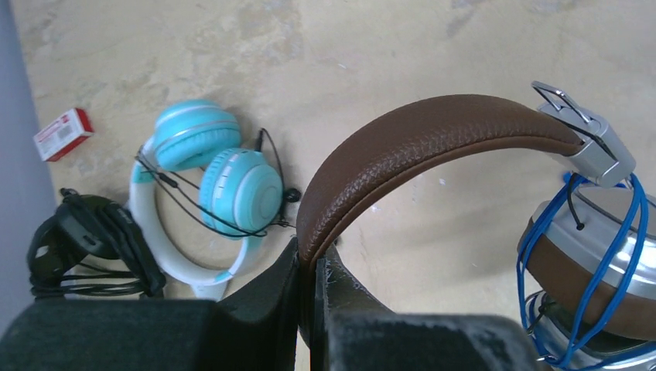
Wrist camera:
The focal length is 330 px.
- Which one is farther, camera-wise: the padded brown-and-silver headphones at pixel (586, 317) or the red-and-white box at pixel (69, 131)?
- the red-and-white box
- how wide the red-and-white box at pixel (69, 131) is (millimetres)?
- about 44 mm
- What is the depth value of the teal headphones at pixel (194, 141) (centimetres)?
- about 30.8 cm
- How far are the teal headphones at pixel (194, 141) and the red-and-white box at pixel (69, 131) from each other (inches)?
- about 9.4 in
